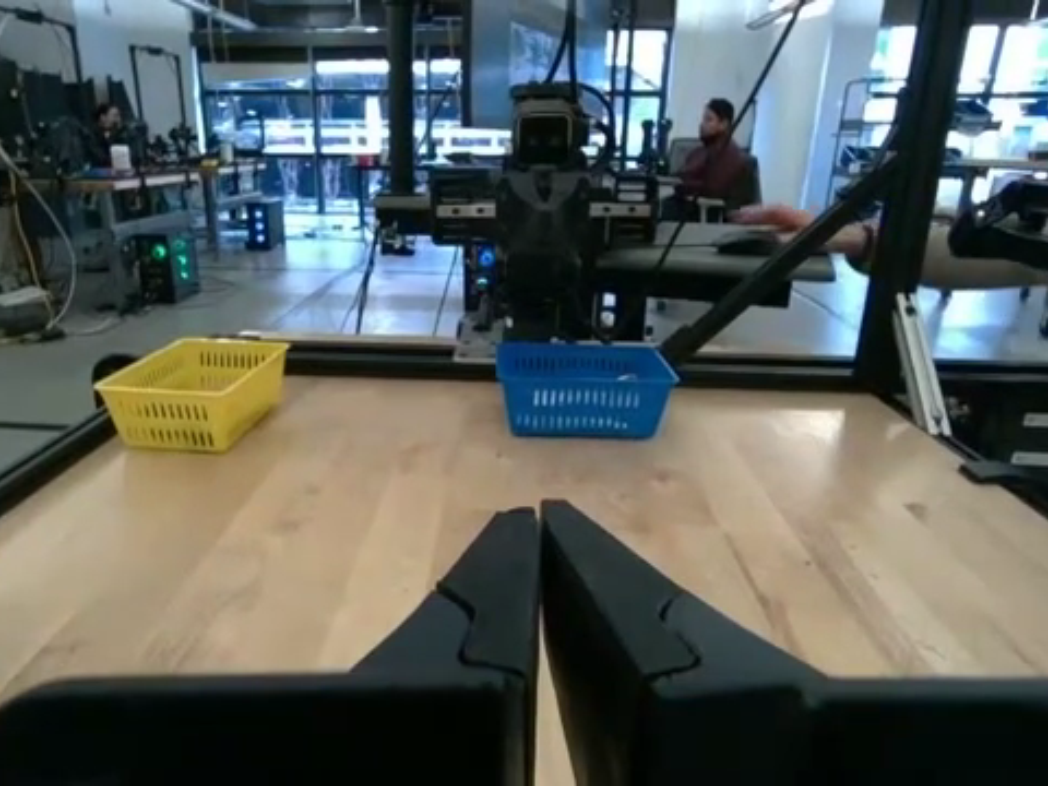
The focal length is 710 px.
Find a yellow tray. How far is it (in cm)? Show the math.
Pixel: (186, 400)
Opposite edges: (101, 395), (280, 395)
Apparent size = 280 - 101 = 179 px
Physical size ≈ 15.3 cm
Distance from the camera = focal length × physical size / apparent size = 710 × 15.3 / 179 = 60.7 cm
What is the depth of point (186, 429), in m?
0.565
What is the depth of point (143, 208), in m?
3.922
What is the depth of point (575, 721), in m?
0.087
